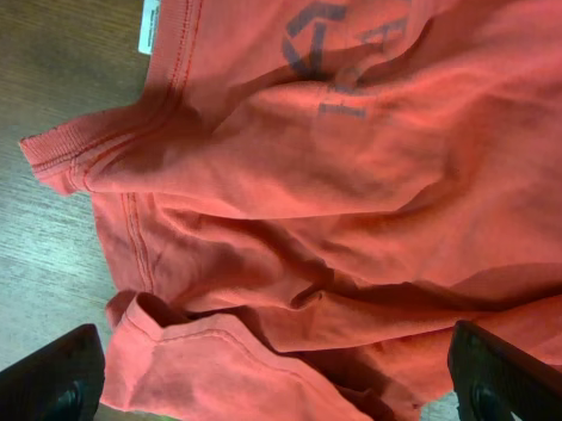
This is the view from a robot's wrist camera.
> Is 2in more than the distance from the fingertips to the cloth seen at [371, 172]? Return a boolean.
False
